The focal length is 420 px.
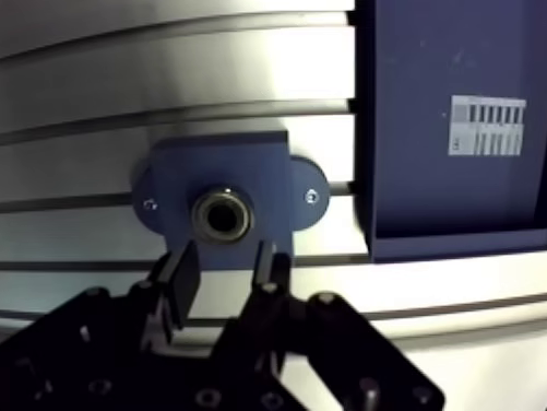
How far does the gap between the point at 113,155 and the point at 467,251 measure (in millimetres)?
225

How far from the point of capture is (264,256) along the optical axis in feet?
0.52

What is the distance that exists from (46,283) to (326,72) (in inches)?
10.00

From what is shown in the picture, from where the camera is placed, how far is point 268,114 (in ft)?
0.77

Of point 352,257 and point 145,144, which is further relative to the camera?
point 352,257

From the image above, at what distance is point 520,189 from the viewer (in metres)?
0.24

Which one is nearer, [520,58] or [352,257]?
[520,58]

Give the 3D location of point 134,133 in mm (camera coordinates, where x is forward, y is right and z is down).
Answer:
(238, -83, -43)

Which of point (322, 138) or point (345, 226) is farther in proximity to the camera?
point (345, 226)

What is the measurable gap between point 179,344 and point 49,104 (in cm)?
19.9

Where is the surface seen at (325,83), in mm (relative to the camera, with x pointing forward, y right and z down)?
(222, 28, -67)

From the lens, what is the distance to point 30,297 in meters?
0.29

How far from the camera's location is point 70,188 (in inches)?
9.99

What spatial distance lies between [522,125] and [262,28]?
16.3 cm

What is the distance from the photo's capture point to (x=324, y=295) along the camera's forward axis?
0.414 feet

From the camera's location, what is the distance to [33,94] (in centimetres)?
22.8

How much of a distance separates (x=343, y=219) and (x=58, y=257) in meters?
0.20

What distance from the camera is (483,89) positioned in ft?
0.70

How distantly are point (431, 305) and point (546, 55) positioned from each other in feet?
0.63

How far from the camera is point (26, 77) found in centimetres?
22.3

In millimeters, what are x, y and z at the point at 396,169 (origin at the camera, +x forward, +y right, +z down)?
(236, 71, -21)
